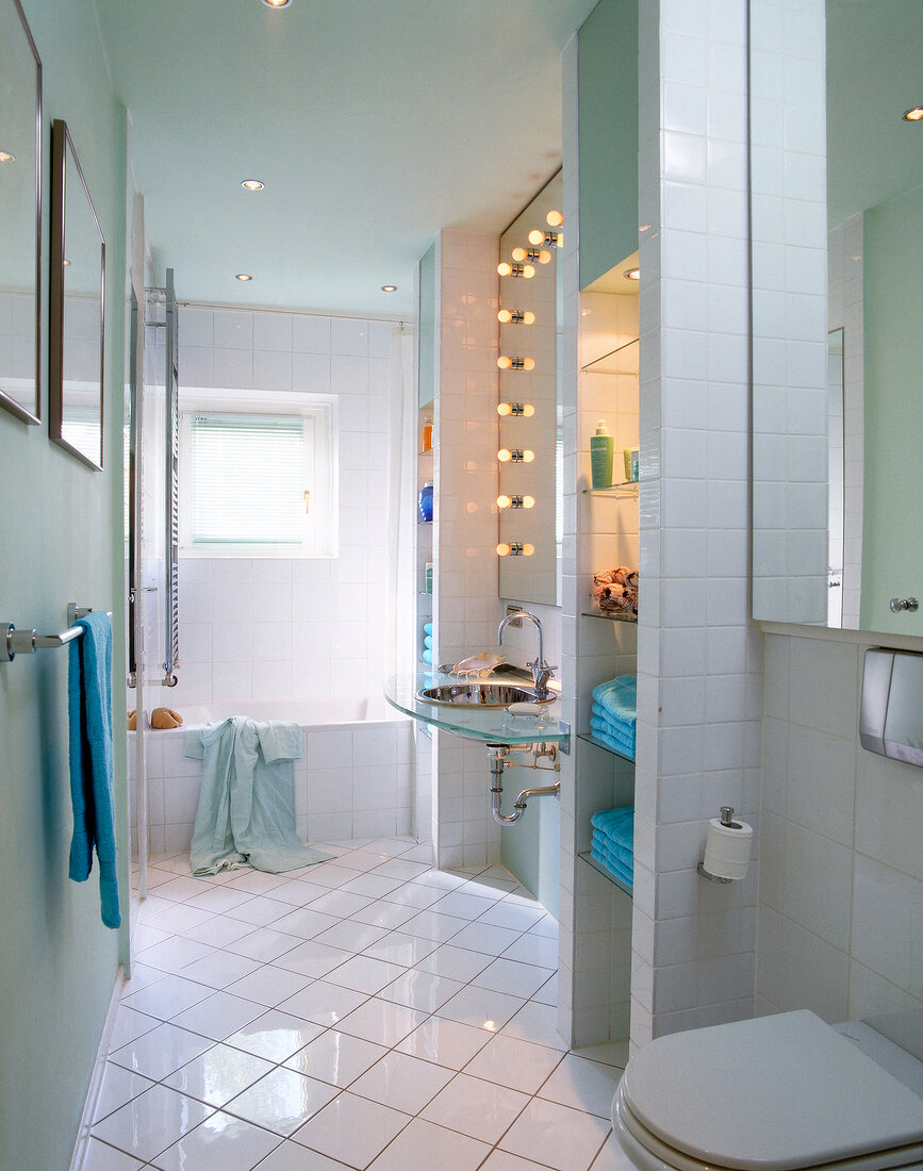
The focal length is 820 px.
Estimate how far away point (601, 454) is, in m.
2.039
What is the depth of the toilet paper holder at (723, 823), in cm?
162.9
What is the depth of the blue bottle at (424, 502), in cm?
352.3
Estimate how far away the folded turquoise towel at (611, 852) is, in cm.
193.9
